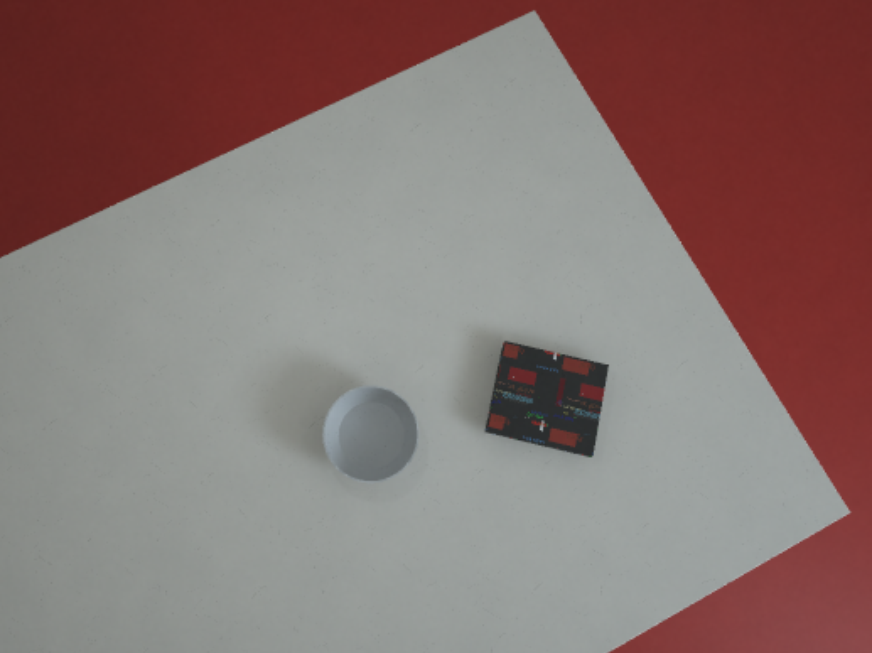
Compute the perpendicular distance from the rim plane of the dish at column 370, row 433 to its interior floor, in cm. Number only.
3.7
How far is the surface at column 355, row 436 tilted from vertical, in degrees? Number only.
90
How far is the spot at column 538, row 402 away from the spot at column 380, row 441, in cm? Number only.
21.4
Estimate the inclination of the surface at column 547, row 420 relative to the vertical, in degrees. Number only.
90
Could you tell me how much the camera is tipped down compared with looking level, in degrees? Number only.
78
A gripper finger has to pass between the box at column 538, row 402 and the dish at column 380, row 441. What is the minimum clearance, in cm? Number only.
9.0
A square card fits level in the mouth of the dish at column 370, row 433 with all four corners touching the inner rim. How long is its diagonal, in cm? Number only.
11.8
